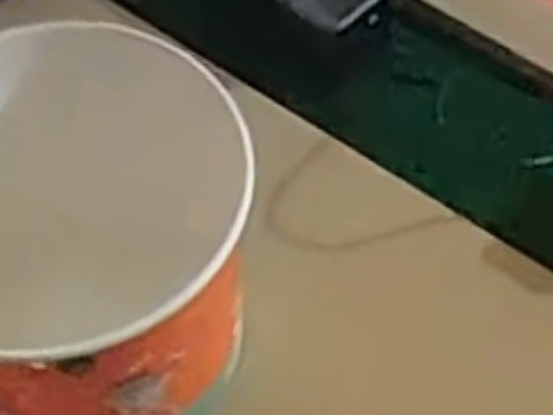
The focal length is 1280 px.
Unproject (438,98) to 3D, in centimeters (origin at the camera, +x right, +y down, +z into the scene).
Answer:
(8.9, -6.0, 70.7)

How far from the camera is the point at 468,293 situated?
24.90 inches

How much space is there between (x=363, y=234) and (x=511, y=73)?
5.50 inches

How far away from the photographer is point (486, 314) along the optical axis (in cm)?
62.9

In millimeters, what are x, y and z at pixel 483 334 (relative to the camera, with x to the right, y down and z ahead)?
(103, 63, 629)

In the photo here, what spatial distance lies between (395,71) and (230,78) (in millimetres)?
91

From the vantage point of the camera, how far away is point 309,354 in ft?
2.08

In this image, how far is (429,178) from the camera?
2.355 ft

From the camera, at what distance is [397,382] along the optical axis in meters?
0.63

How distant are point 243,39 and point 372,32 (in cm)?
7.3

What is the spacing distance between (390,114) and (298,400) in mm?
179

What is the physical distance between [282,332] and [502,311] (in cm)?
10.9

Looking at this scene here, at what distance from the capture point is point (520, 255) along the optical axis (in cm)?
64.4

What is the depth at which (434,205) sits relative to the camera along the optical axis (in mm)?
661

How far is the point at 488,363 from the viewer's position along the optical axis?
2.064 ft

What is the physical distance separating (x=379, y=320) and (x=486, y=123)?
0.14 meters

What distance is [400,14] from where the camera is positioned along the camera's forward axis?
719 millimetres

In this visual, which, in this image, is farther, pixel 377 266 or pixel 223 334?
pixel 377 266

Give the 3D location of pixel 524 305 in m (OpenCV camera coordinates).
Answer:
(0.123, 0.048, 0.630)

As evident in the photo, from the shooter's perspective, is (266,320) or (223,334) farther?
(266,320)
